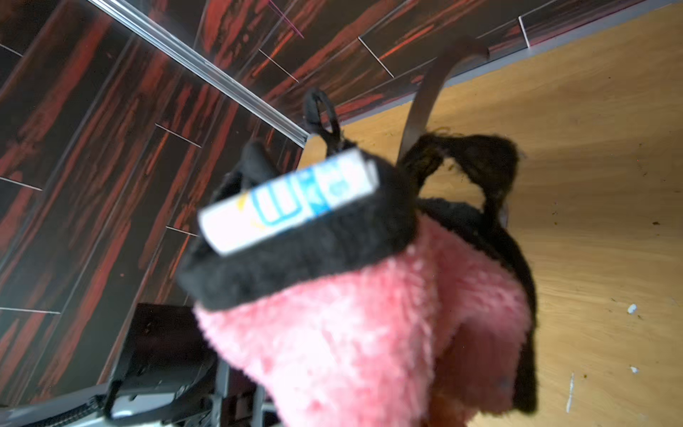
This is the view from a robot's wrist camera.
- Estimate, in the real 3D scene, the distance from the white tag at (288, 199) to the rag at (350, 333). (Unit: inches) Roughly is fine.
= 1
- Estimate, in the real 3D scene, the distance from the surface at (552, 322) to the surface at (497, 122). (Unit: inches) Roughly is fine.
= 10
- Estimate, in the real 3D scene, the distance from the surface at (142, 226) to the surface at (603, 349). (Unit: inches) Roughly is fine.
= 34
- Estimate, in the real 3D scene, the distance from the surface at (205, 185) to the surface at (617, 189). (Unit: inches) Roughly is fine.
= 33
